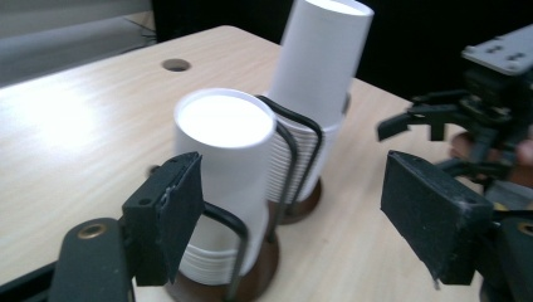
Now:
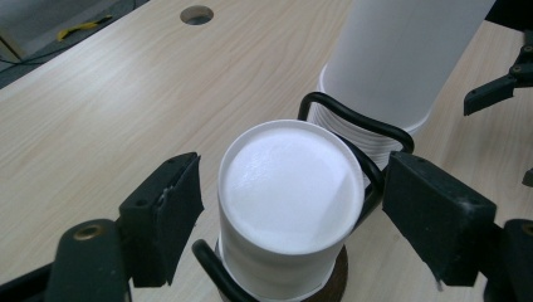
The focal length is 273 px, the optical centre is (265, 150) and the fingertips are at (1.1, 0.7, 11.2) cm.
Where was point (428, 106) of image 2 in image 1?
[336, 112]
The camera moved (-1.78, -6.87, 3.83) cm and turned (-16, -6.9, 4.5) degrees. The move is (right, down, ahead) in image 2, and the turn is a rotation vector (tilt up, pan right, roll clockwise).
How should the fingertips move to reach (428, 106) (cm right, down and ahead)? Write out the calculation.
Match in image 1: (336, 112)
Lens distortion: small
With the camera's turn undone = (336, 112) rotated by (16, 6.9, -4.5) degrees = (374, 18)
Disparity in y = 18 - 106 = -88 px
Pixels from centre = 18 - 150 = -132 px
Depth = (focal length * move down - pixels from centre * move ahead) / disparity = (273 * (-6.87) - (-132) * 3.83) / (-88) = (-1875.51 - (-505.56)) / (-88) = -1369.95 / (-88) = 15.6 cm
Right of the camera = (x - centre x) * depth / focal length = (428 - 265) * 15.6 / 273 = 9.3 cm
Down from the camera = (y - centre y) * depth / focal length = (106 - 150) * 15.6 / 273 = -2.5 cm
Offset = (right, down, depth) - fingertips = (9.3, -2.5, 15.6) - (1.1, 0.7, 11.2) = (8.2, -3.2, 4.4) cm
Between the fingers? no
